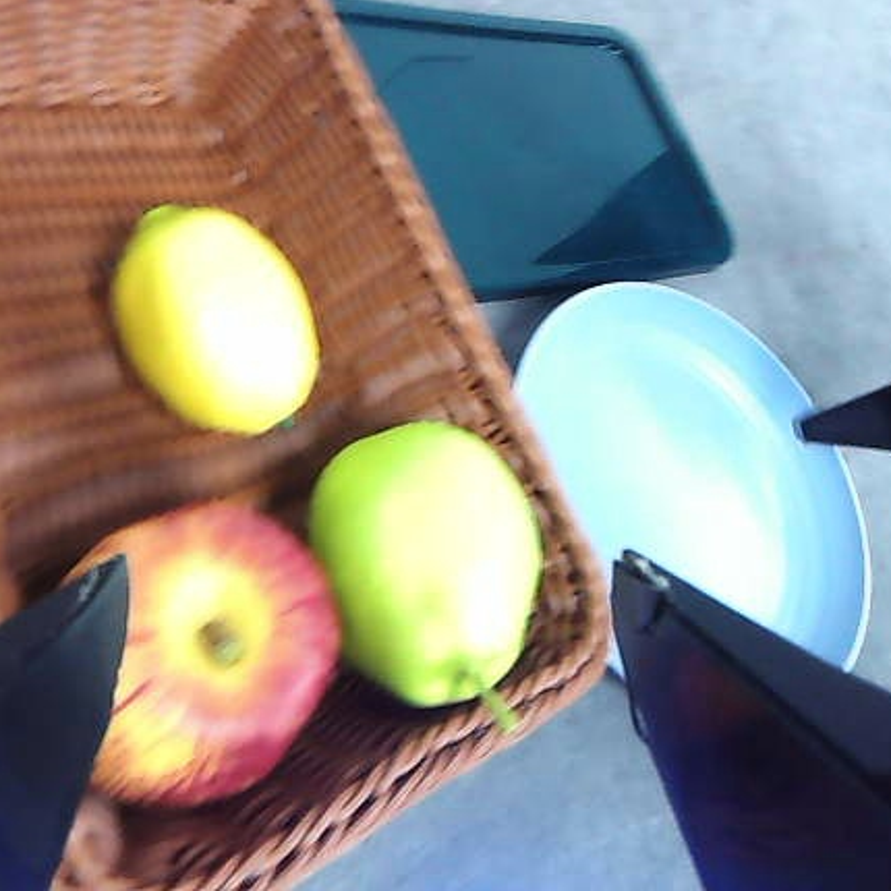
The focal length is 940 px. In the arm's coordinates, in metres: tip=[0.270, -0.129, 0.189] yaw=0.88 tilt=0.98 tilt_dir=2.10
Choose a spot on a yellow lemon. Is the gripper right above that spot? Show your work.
Yellow lemon: pixel (212, 318)
Where the gripper would land: (92, 775)
Gap right in the picture ≈ 0.004 m
Gap up in the picture ≈ 0.120 m
Picture right, in the arm's axes = (cos(yaw), sin(yaw)) = (cos(0.88), sin(0.88)) = (0.637, 0.771)
Picture up, in the arm's axes = (-sin(yaw), cos(yaw)) = (-0.771, 0.637)
Move = gap right × picture right + gap up × picture up = 0.004 × (0.637, 0.771) + 0.120 × (-0.771, 0.637) = (-0.090, 0.080) m
Goal = tip + move = (0.270, -0.129) + (-0.090, 0.080) = (0.180, -0.049) m
Distance to move = √((-0.090)² + 0.080²) = 0.120 m
Lined up (within 0.02 m)? 0.120 ≥ 0.02, so no
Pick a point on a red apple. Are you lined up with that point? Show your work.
Red apple: pixel (212, 645)
Where the gripper would land: (92, 775)
Gap right in the picture ≈ 0.010 m
Gap up in the picture ≈ 0.020 m
Picture right, in the arm's axes = (cos(yaw), sin(yaw)) = (cos(0.88), sin(0.88)) = (0.637, 0.771)
Picture up, in the arm's axes = (-sin(yaw), cos(yaw)) = (-0.771, 0.637)
Move = gap right × picture right + gap up × picture up = 0.010 × (0.637, 0.771) + 0.020 × (-0.771, 0.637) = (-0.009, 0.020) m
Goal = tip + move = (0.270, -0.129) + (-0.009, 0.020) = (0.261, -0.109) m
Distance to move = √((-0.009)² + 0.020²) = 0.022 m
Lined up (within 0.02 m)? 0.022 ≥ 0.02, so no
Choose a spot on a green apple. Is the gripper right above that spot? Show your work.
Green apple: pixel (427, 558)
Where the gripper would land: (92, 775)
Gap right in the picture ≈ 0.069 m
Gap up in the picture ≈ 0.050 m
Picture right, in the arm's axes = (cos(yaw), sin(yaw)) = (cos(0.88), sin(0.88)) = (0.637, 0.771)
Picture up, in the arm's axes = (-sin(yaw), cos(yaw)) = (-0.771, 0.637)
Move = gap right × picture right + gap up × picture up = 0.069 × (0.637, 0.771) + 0.050 × (-0.771, 0.637) = (0.005, 0.085) m
Goal = tip + move = (0.270, -0.129) + (0.005, 0.085) = (0.275, -0.044) m
Distance to move = √(0.005² + 0.085²) = 0.085 m
Lined up (within 0.02 m)? 0.085 ≥ 0.02, so no
